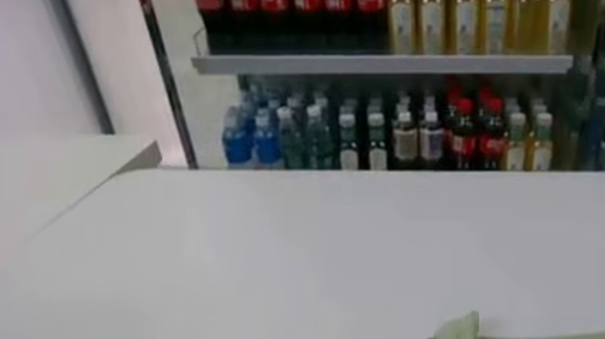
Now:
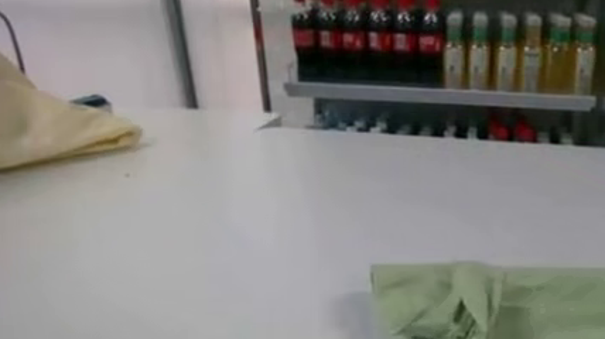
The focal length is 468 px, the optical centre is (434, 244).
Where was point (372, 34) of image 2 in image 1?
out of view
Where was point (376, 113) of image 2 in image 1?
[313, 85]
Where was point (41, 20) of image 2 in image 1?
out of view
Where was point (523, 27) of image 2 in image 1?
out of view
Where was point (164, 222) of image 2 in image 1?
out of view
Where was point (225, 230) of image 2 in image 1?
out of view
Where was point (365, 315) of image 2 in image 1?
out of view
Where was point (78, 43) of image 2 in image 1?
out of view
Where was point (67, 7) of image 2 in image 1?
out of view
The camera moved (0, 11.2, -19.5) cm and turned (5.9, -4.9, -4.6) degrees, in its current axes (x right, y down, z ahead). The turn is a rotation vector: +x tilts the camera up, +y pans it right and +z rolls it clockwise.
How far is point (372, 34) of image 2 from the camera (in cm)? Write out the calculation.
In image 1: out of view, so can't triangulate
Depth by eye ≈ 128.8 cm
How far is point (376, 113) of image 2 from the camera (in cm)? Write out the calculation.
In image 1: (313, 85)
Lens distortion: small
With the camera's turn undone = (313, 85) rotated by (-5.9, 4.9, 4.6) degrees = (368, 132)
Parallax in y = 132 - 113 = 19 px
Pixels from centre = 132 - 244 = -112 px
Depth = (focal length * move down - pixels from centre * move ahead) / parallax = (468 * 11.2 - (-112) * (-19.5)) / 19 = (5241.6 - 2184) / 19 = 3057.6 / 19 = 160.9 cm
